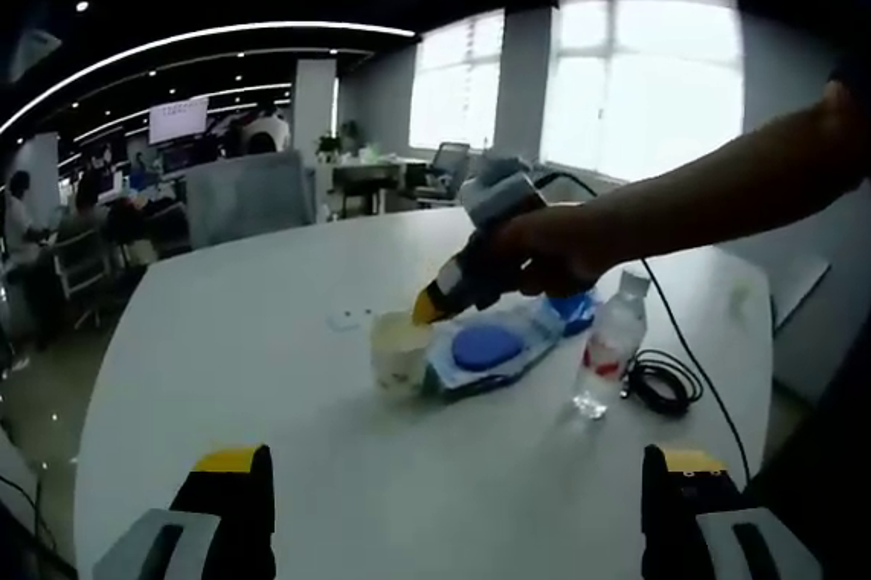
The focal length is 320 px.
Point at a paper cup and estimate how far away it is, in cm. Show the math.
Position in the image: (398, 341)
Opposite edges: (371, 354), (426, 354)
Span in pixels = 426 - 371 = 55 px
True span: about 5.6 cm
Depth = focal length * true span / span in pixels = 320 * 5.6 / 55 = 32.6 cm
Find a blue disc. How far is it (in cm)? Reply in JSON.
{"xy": [482, 345], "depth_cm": 42.0}
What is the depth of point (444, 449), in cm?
29.0
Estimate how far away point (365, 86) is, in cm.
451.9
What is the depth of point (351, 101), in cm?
476.9
